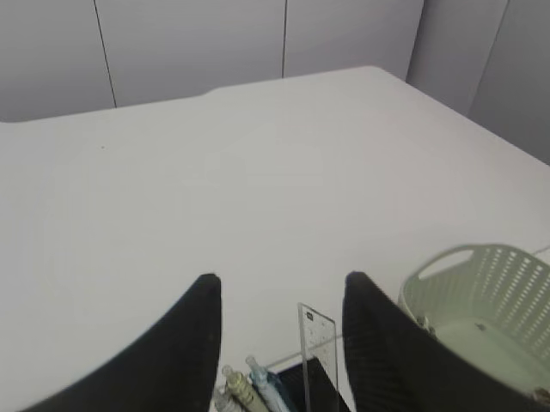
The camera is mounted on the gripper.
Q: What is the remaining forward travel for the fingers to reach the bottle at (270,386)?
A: 9.1 centimetres.
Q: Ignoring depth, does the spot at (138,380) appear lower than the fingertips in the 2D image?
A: Yes.
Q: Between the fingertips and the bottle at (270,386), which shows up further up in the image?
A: The fingertips.
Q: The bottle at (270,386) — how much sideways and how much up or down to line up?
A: 0.6 centimetres to the left and 12.3 centimetres down.
